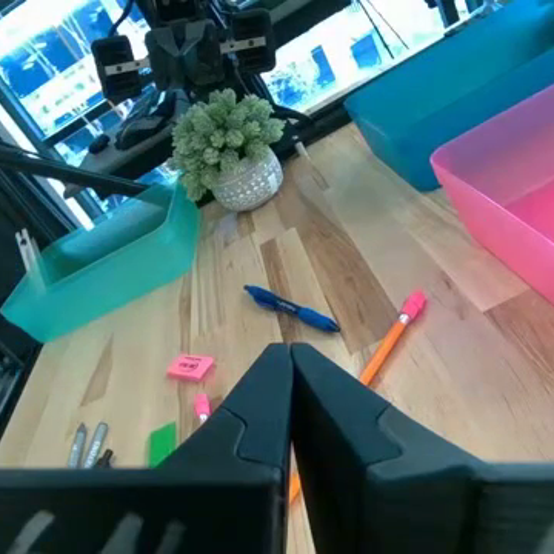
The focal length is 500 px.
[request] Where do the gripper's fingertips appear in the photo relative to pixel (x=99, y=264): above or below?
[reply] Below
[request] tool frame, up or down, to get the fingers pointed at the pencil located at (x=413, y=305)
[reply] Down
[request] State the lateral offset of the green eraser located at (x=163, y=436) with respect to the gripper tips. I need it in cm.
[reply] Left 7.5 centimeters
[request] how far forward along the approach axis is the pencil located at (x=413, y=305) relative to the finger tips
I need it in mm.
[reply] 220 millimeters
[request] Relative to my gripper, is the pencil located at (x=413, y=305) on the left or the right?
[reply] Right
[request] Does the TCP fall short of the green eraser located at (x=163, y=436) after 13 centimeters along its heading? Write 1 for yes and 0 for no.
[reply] 1
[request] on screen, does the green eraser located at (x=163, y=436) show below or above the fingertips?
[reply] Below
